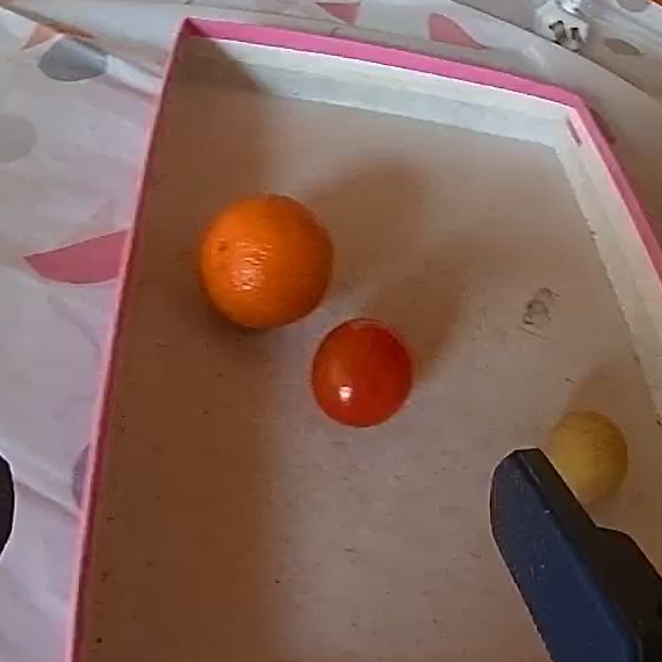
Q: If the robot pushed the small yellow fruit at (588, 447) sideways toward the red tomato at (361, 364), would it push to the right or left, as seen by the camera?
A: left
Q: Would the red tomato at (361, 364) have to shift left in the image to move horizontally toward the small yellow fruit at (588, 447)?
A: no
